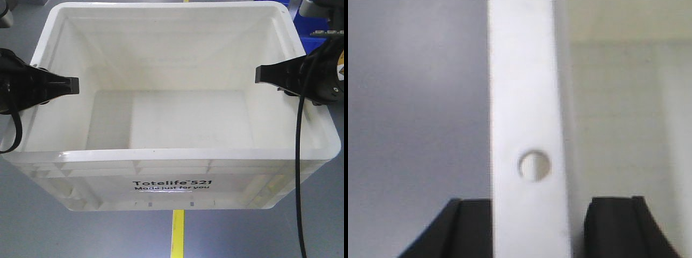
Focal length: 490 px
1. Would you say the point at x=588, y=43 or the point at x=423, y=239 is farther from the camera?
point at x=588, y=43
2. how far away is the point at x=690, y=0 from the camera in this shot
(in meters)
0.296
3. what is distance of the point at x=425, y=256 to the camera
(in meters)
0.091
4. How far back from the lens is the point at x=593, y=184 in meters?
0.332
